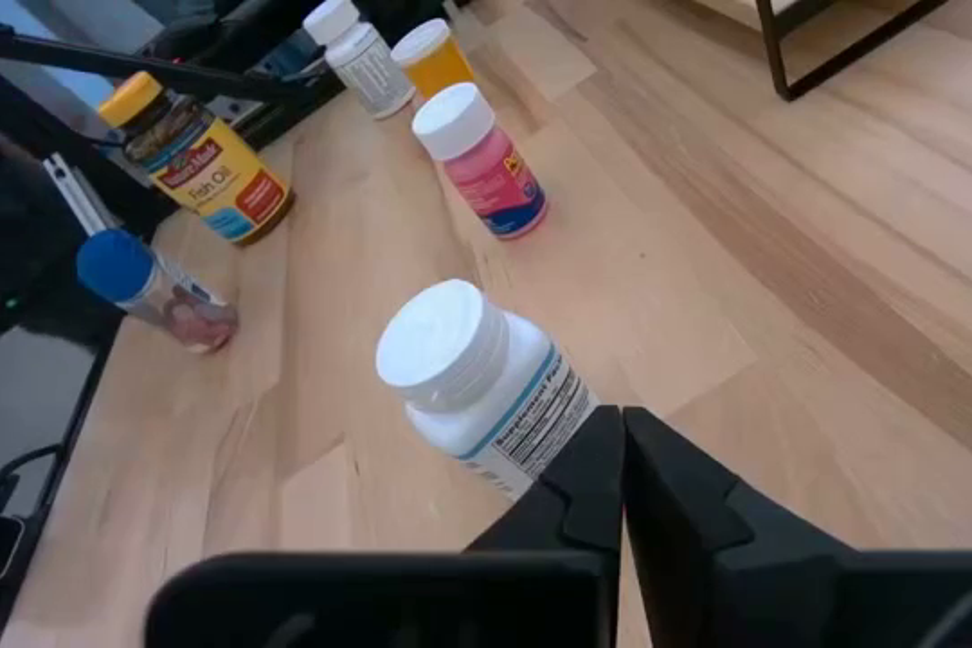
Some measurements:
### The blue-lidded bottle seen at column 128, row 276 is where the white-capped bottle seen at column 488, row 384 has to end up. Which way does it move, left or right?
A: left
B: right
A

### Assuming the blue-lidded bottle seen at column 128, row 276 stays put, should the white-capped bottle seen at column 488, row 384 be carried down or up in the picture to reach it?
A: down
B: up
B

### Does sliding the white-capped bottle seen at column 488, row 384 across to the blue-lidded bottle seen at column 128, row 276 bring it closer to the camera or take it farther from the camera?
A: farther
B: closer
A

